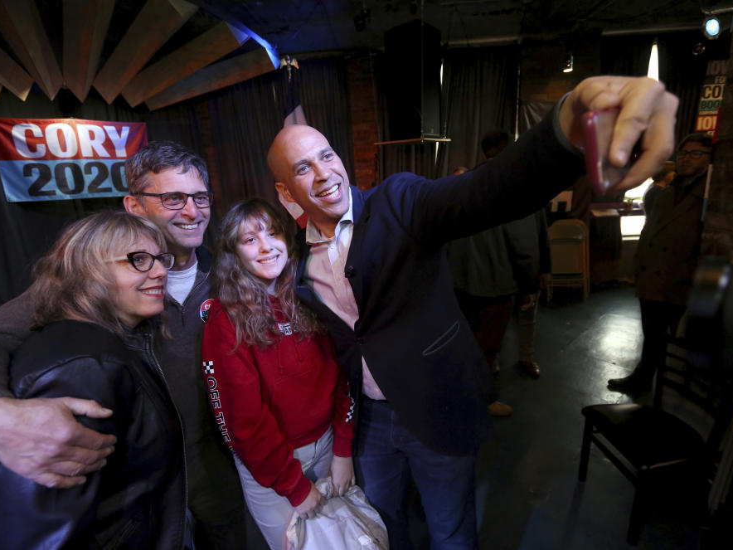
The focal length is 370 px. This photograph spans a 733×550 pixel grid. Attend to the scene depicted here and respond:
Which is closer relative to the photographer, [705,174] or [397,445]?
[397,445]

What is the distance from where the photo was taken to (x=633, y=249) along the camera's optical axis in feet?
16.6

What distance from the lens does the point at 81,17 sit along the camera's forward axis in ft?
9.43

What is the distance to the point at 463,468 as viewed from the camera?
1.17 metres

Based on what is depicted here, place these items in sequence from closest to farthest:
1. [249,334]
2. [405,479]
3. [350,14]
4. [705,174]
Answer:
[249,334], [405,479], [705,174], [350,14]

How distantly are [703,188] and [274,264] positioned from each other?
8.37ft

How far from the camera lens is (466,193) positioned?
2.50 ft

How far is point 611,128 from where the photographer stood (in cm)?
49

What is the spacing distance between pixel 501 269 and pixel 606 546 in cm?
147

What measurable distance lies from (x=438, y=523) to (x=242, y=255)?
1.10m

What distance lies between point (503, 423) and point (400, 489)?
1.35m

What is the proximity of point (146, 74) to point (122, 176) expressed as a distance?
4.17 feet

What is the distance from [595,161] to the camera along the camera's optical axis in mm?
469

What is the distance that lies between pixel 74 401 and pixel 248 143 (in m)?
5.43

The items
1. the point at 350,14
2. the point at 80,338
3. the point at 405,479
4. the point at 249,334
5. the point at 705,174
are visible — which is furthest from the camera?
the point at 350,14

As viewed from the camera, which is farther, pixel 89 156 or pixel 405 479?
pixel 89 156

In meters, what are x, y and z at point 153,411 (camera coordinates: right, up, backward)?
(-0.47, -0.30, -0.80)

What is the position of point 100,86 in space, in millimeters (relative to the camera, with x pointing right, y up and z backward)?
(-3003, 2123, -4017)

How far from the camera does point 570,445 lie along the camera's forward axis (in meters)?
2.20

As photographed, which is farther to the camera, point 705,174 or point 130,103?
point 130,103

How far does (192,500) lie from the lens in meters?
1.22

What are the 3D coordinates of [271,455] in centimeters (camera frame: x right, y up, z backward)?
(-28, -53, -107)

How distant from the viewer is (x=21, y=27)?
9.07ft
